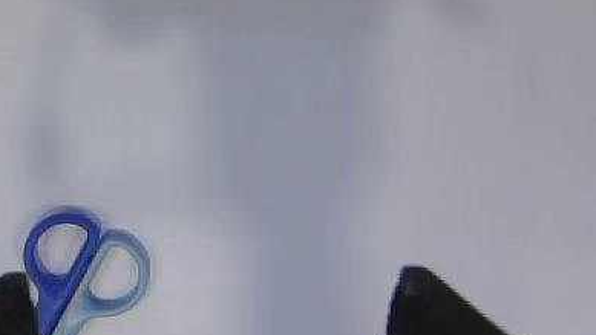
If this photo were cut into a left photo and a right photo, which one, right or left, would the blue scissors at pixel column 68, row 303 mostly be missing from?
right
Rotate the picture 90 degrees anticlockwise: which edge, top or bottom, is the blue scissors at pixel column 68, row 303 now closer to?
bottom
